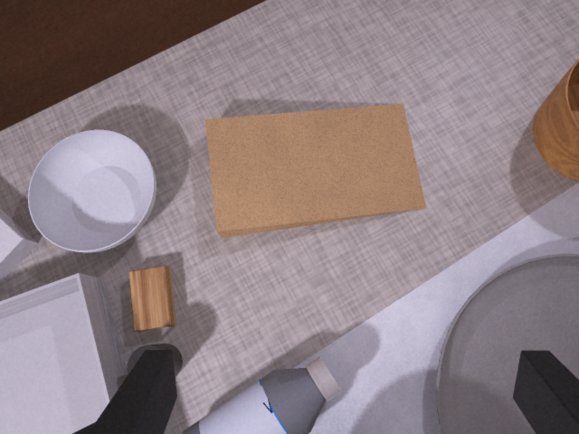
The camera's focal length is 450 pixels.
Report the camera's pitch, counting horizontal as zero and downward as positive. 76 degrees
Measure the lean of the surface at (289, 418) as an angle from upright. 75 degrees
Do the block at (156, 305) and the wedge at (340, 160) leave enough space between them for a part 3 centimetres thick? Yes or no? Yes
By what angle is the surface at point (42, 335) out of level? 0 degrees
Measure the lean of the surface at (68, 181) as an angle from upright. 57 degrees
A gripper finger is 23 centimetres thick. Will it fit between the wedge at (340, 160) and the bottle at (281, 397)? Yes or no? No
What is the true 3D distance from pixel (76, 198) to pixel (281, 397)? 26 centimetres
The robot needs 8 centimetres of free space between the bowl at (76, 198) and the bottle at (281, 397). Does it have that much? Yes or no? Yes
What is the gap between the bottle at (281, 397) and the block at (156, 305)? 7 centimetres
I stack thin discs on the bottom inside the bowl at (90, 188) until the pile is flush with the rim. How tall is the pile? 3 centimetres
